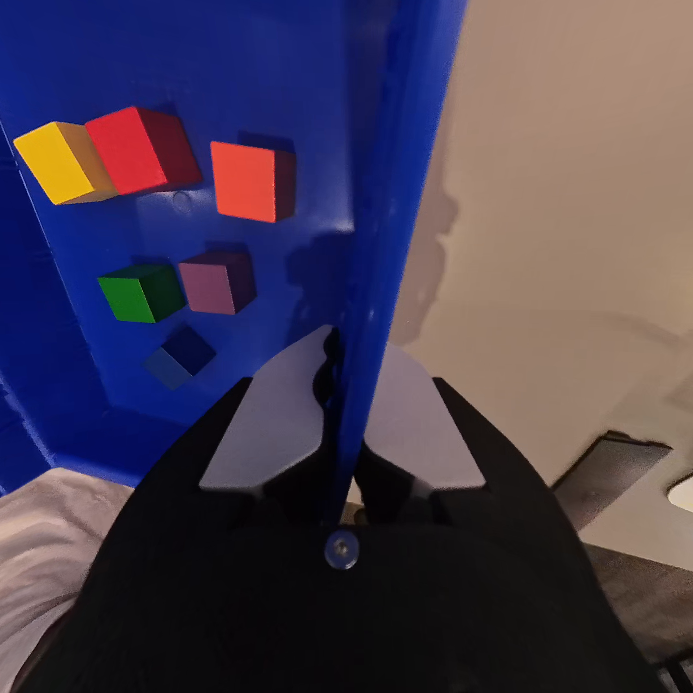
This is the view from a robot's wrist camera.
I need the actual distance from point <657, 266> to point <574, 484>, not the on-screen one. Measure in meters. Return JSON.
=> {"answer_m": 0.288}
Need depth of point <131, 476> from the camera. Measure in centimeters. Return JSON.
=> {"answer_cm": 19.9}
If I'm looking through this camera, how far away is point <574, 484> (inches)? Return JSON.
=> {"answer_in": 14.4}
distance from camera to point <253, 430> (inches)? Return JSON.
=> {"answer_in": 3.1}
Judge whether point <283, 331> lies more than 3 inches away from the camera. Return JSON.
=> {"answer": true}
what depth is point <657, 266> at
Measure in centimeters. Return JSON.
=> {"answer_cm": 20.6}
